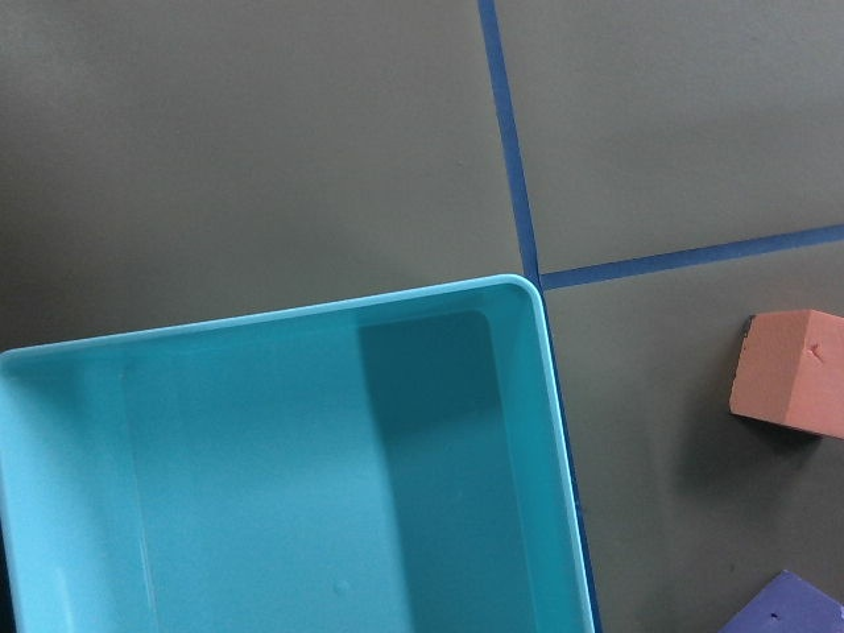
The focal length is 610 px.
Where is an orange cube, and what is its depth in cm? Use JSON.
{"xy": [789, 375], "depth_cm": 32.1}
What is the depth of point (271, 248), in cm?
36.7
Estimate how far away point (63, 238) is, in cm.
36.4
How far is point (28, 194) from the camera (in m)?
0.36
